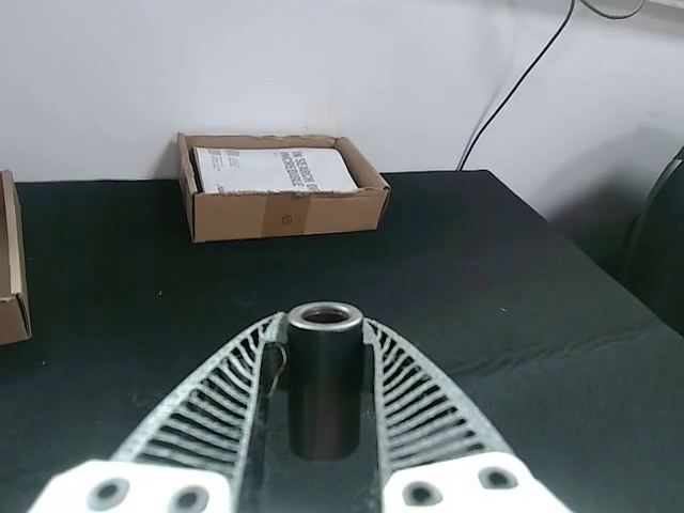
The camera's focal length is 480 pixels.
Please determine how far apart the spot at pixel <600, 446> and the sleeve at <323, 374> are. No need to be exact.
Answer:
roughly 12 inches
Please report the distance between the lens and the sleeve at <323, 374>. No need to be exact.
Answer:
roughly 5 inches
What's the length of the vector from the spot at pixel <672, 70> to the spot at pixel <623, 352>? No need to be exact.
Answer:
roughly 16 inches
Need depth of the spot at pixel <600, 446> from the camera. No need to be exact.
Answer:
roughly 14 inches
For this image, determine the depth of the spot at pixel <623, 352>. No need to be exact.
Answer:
roughly 17 inches
